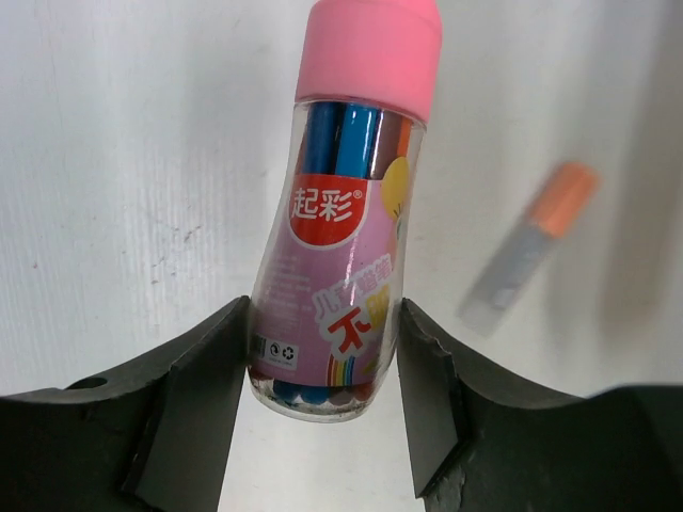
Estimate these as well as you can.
How far from the camera would you say the small orange-capped stick located at (528, 245) is? Answer in a sentence.

The z-distance from the camera to the small orange-capped stick located at (528, 245) is 27.1cm.

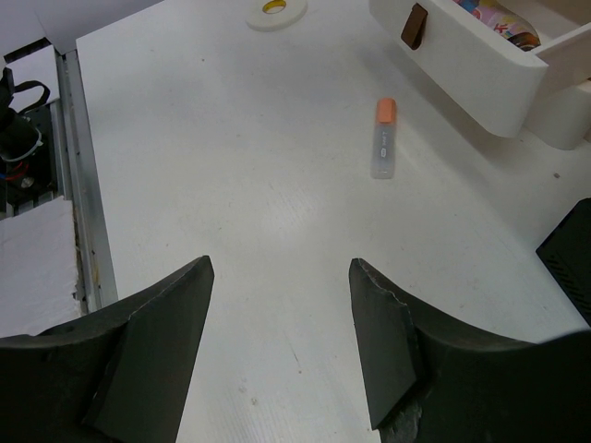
How far from the camera would you say point (278, 370) is? Answer in a sentence.

The z-distance from the camera to point (278, 370) is 32.9cm.

